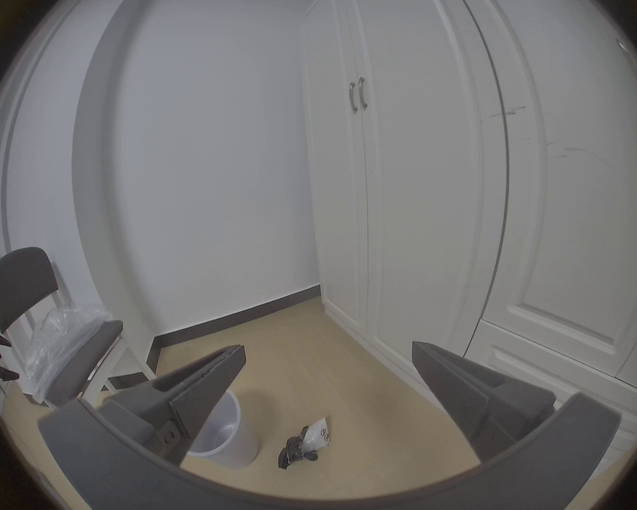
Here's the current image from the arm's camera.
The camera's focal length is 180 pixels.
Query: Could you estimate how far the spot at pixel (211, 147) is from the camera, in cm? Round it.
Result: 76 centimetres.
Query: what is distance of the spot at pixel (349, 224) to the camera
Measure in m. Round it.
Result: 0.69 metres.
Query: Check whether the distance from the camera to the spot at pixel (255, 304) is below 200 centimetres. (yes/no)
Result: Yes.
